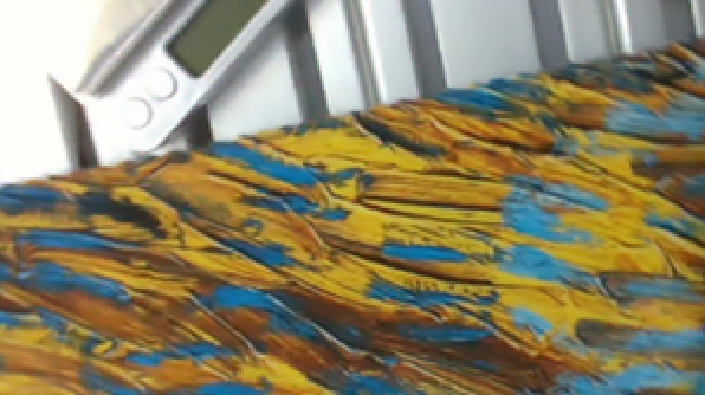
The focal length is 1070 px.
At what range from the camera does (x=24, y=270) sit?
37.3cm

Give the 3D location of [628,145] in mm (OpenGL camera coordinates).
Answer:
(87, 17, -331)

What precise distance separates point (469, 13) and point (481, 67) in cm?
1.7

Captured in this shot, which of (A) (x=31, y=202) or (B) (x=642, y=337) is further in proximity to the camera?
(A) (x=31, y=202)

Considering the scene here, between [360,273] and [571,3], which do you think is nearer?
[571,3]

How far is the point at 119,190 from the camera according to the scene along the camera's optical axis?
14.28 inches

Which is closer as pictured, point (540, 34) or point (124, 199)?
point (540, 34)

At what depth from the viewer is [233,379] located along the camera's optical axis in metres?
0.366

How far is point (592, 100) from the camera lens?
33.1 cm

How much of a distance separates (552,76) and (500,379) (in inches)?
3.96

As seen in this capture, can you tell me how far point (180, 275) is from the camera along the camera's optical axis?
0.364m

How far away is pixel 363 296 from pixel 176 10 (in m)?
0.108

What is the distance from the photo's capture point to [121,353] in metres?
0.371

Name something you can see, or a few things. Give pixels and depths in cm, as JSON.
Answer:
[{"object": "digital scale", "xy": [211, 1], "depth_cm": 33.9}]

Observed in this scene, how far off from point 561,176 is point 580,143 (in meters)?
0.012

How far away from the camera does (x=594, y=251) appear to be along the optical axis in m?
0.338

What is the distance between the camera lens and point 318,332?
358 millimetres

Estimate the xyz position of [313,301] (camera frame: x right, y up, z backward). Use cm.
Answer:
(-1.3, -3.5, -35.7)
